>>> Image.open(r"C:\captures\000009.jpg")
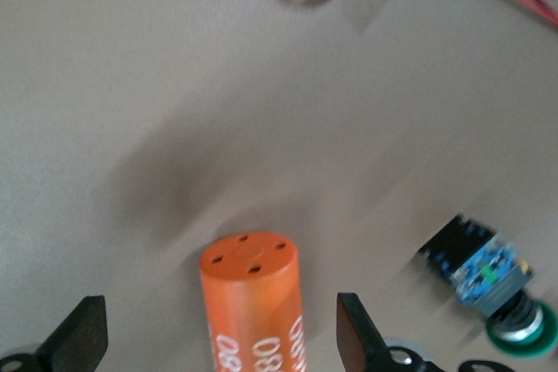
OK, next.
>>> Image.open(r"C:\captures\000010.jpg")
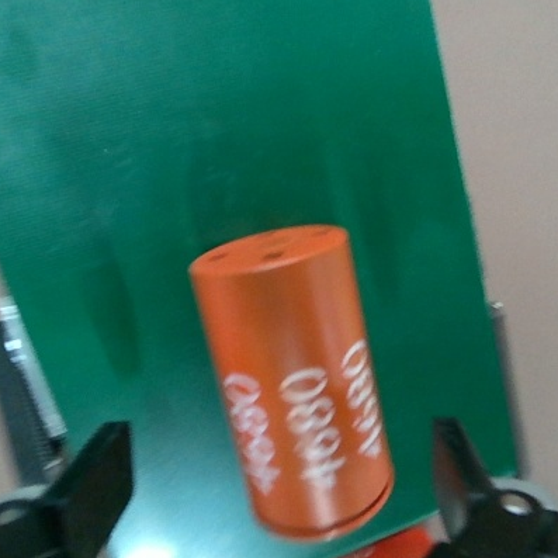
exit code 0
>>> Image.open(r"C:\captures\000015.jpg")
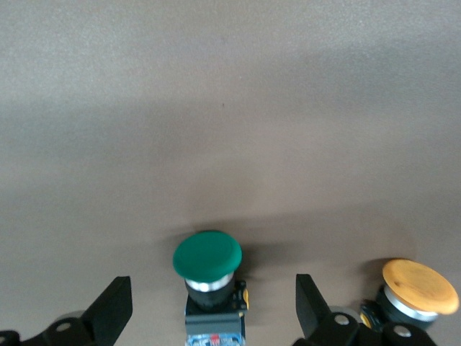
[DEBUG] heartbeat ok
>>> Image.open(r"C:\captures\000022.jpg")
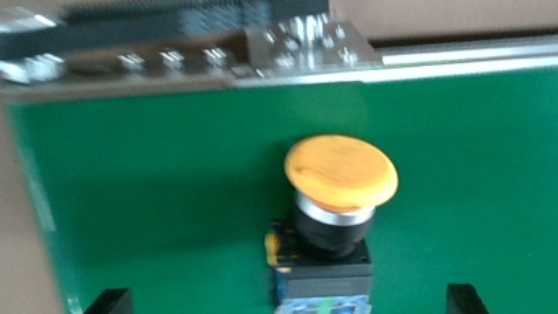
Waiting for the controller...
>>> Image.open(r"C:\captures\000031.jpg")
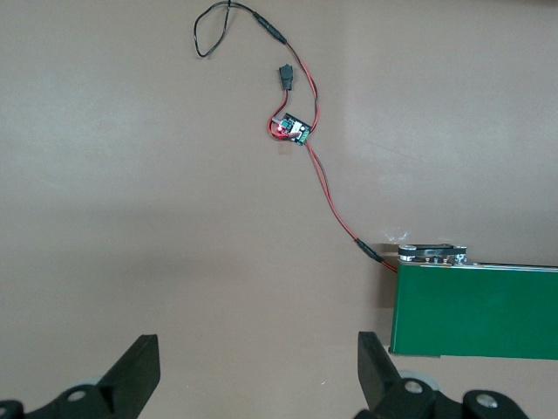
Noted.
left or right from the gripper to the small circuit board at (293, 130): Right.
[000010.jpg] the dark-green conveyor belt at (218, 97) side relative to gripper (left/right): Left.
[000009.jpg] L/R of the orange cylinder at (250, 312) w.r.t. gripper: Right.
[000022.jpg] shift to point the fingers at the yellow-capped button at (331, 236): Right: 0.5 inches; up: 0.3 inches.
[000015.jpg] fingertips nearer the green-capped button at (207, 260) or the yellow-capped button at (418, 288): The green-capped button.
